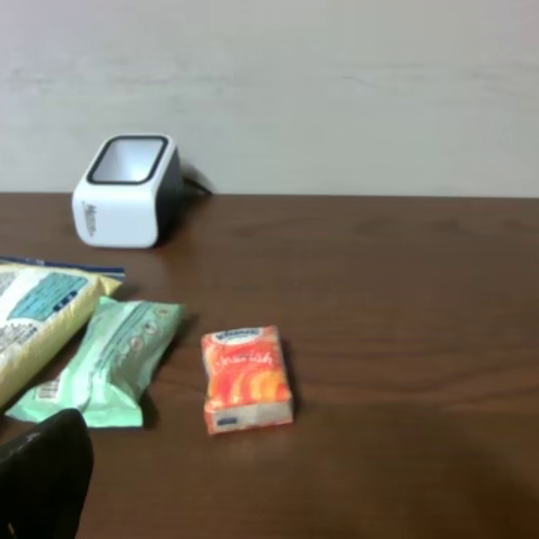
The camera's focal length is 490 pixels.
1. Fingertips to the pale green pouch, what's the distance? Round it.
24 centimeters
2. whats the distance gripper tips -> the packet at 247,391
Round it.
20 centimeters
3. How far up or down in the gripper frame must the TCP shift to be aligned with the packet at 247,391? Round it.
down by 12 centimeters
